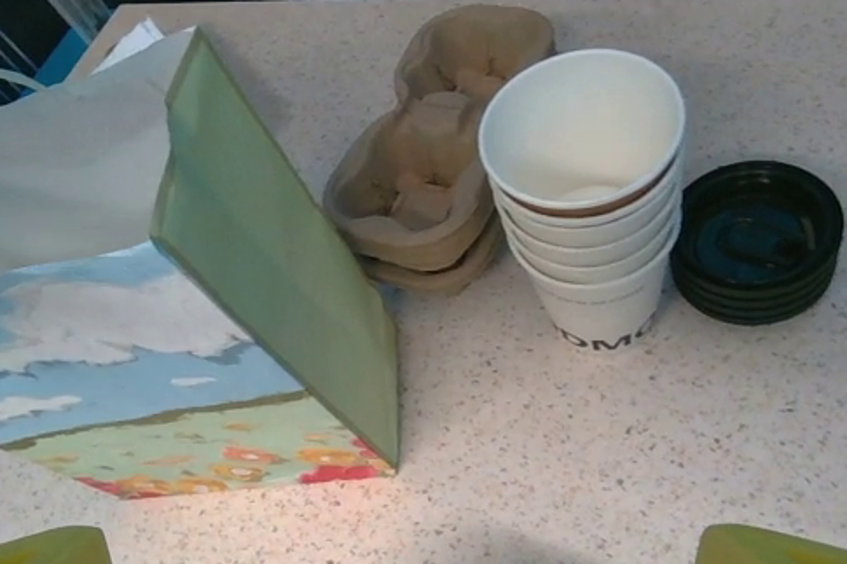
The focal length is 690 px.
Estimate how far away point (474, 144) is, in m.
0.441
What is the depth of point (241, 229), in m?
0.278
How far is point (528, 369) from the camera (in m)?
0.444
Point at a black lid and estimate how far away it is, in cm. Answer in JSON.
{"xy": [755, 259], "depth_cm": 39.2}
